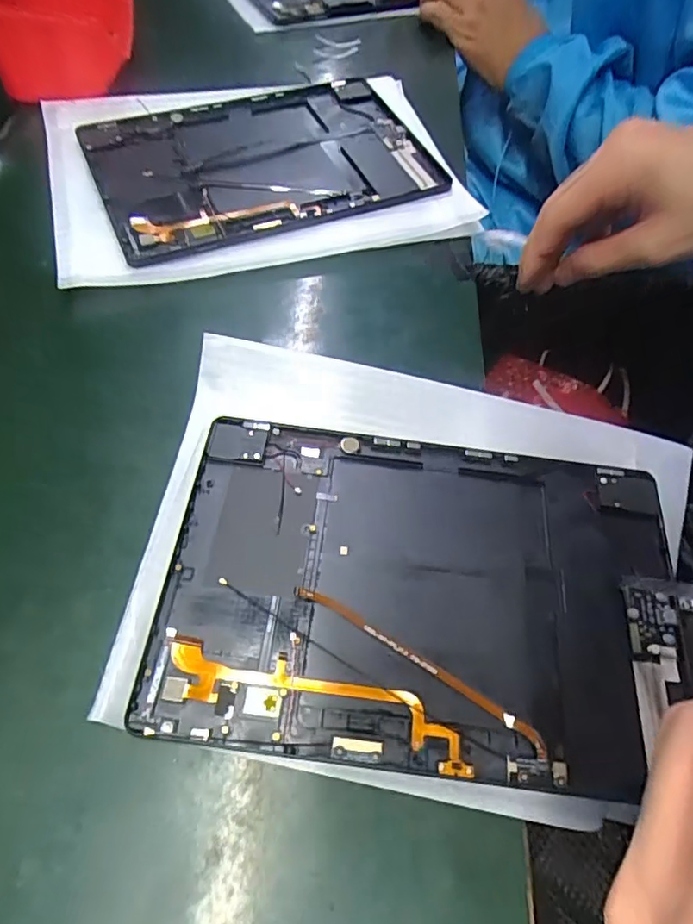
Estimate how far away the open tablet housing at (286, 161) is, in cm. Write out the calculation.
Edge pixels: (101, 201), (407, 128)
True size ~ 22.9 cm
Size in pixels = sqrt((407 - 101)**2 + (201 - 128)**2) = 315 px
Focal length ~ 560 px
Distance from the camera = focal length * true size / size in pixels = 560 * 22.9 / 315 = 40.7 cm
